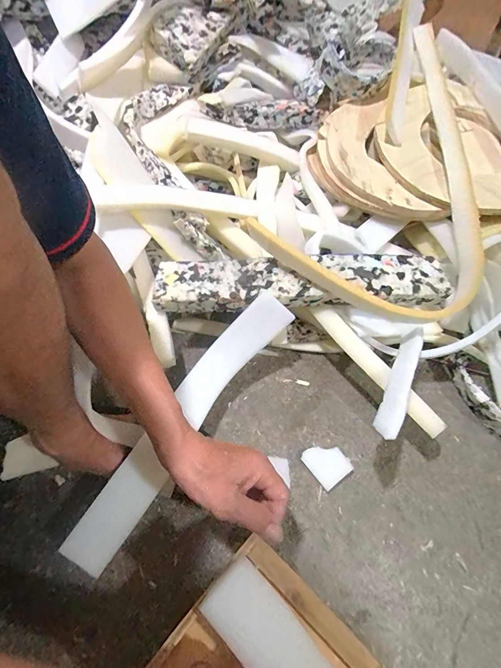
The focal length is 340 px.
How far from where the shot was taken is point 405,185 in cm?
55.5

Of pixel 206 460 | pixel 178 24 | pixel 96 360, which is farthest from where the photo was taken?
pixel 178 24

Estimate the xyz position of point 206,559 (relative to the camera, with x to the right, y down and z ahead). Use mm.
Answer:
(-54, 278, 413)

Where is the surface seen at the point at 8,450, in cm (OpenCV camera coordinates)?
(-34.8, 16.7, 48.2)

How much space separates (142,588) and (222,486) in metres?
0.219

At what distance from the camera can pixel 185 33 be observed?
606mm

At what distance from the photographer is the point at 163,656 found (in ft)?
0.942

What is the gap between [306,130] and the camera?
60.0 centimetres

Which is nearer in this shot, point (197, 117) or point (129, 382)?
point (129, 382)

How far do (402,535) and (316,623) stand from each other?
17.1cm

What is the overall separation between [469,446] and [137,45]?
864 millimetres

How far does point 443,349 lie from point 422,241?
0.210 m

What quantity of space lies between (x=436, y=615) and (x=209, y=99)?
0.858 m

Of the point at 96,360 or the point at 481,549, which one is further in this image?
the point at 481,549

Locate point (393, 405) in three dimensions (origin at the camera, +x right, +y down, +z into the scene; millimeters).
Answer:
(170, 85, 398)

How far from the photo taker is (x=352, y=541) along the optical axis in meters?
0.421

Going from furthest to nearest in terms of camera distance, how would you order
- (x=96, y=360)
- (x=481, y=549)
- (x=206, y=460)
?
(x=481, y=549), (x=96, y=360), (x=206, y=460)

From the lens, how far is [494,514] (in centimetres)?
44.0

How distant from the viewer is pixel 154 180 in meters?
0.544

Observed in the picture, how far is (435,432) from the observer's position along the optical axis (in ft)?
1.363

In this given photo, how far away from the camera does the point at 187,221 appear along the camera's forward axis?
53.8 centimetres

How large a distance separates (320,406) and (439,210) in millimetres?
363

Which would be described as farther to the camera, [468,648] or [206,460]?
[468,648]
